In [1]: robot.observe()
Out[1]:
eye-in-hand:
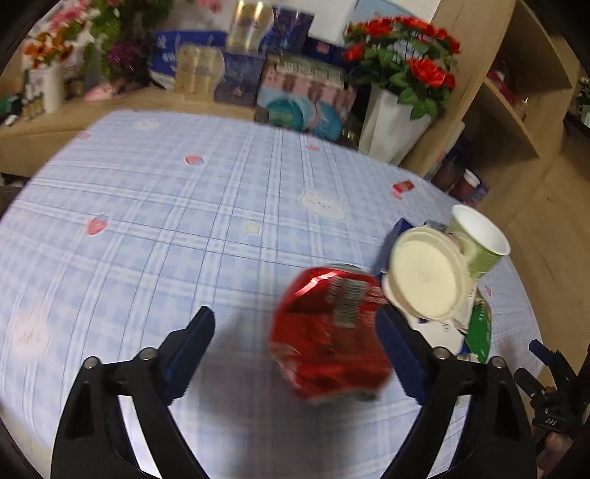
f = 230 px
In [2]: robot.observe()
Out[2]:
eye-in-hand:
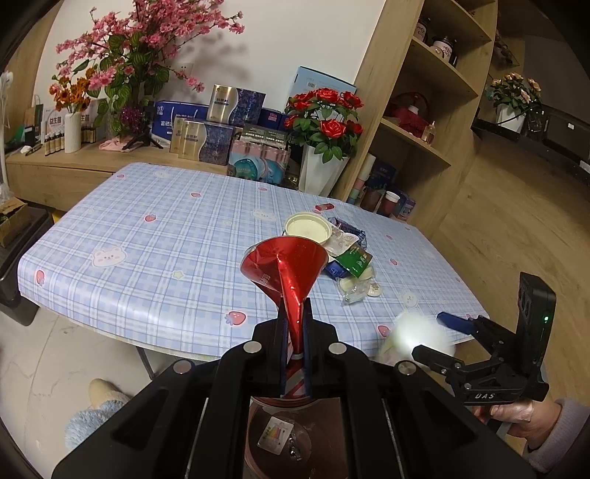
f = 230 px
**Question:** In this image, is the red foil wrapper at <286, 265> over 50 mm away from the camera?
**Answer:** Yes.

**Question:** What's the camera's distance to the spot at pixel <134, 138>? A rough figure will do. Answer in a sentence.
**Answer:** It's 772 mm away.

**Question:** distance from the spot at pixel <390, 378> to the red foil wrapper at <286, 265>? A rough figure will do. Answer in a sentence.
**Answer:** They're about 74 mm apart.

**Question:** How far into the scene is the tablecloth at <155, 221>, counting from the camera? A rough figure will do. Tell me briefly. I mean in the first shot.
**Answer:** Looks like 201 mm.

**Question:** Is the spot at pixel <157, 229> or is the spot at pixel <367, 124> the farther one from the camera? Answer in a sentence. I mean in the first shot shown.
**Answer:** The spot at pixel <367, 124> is further.

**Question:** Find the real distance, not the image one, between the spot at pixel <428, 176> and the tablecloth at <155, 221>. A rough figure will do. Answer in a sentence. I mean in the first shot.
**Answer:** That's roughly 663 mm.

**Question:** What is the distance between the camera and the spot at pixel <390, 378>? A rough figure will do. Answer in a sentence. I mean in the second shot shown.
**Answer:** The spot at pixel <390, 378> sits about 64 mm away.

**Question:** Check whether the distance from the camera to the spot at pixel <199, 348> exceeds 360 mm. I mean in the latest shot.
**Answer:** No.

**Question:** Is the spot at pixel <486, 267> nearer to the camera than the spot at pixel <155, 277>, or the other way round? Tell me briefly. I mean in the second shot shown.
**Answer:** Closer: the spot at pixel <155, 277>

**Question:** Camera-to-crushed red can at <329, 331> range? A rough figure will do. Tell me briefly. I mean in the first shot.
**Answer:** 144 mm or so.

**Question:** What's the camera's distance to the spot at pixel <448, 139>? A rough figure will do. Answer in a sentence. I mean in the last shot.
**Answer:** It's 778 mm away.

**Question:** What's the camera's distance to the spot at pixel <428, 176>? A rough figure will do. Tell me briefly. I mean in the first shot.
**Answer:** About 554 mm from the camera.

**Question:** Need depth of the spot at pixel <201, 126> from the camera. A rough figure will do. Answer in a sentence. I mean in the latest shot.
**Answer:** It's 758 mm away.

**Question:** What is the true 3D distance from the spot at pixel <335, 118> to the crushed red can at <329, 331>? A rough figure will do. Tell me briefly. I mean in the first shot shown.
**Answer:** Looks like 443 mm.

